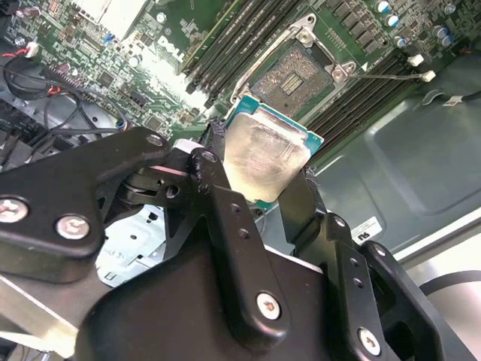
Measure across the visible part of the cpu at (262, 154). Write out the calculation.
True span ≈ 4.1 cm
Edge pixels: (225, 133), (295, 174)
Span in the image = sqrt((295 - 225)^2 + (174 - 133)^2) = 81 px
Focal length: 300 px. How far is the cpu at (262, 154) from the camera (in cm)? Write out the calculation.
Depth = focal length * true span / span in the image = 300 * 4.1 / 81 = 15.2 cm
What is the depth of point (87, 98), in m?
0.288
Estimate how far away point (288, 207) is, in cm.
14.5
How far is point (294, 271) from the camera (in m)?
0.086
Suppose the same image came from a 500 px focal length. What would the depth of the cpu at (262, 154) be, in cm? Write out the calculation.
Depth = focal length * true span / span in the image = 500 * 4.1 / 81 = 25.3 cm
